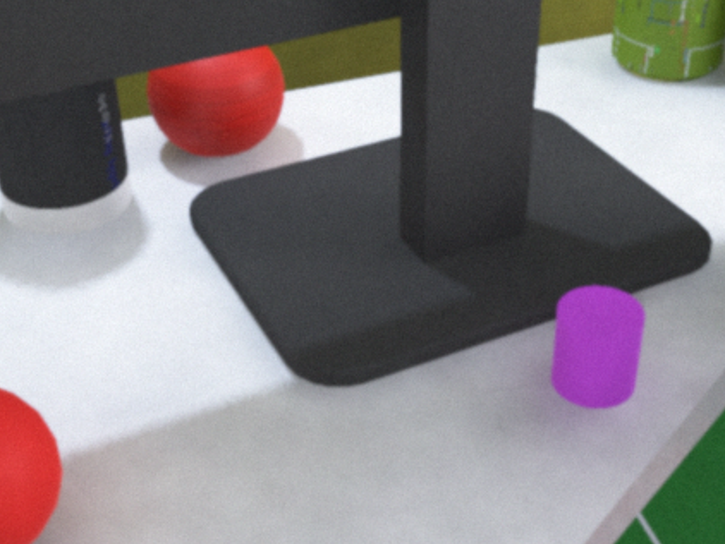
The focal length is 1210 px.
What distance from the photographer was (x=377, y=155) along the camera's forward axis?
25.42 inches

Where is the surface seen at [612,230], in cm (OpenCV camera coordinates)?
(12.0, -2.0, 58.3)

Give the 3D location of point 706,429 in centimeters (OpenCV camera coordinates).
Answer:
(9.6, 4.4, 33.8)

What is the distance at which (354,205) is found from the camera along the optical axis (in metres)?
0.61

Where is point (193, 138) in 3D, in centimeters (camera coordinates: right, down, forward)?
(-8.9, -7.0, 63.5)

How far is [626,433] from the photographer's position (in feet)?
1.59

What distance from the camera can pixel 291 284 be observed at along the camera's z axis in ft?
1.81

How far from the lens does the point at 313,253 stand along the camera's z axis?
572 millimetres

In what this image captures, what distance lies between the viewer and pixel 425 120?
521mm

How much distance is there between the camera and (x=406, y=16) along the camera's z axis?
51.0 cm

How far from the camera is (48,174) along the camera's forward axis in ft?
1.92

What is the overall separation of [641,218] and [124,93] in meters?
0.47

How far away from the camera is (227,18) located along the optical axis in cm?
48.1
